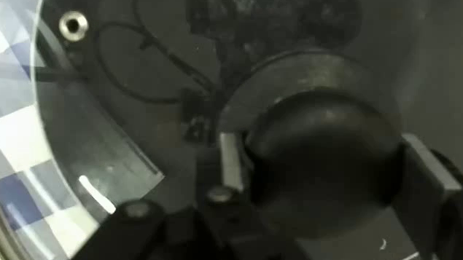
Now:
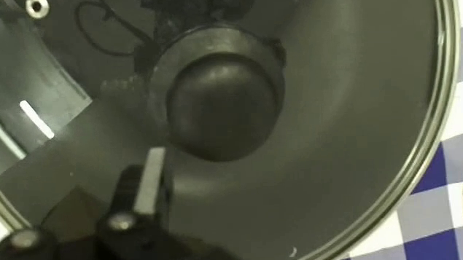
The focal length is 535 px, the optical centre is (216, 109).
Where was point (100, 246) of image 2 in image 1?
on the gripper
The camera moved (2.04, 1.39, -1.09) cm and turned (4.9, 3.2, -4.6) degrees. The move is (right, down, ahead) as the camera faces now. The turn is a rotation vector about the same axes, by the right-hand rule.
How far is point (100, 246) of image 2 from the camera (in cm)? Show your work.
In image 1: it moves with the camera, so can't triangulate
Depth ≈ 11.2 cm
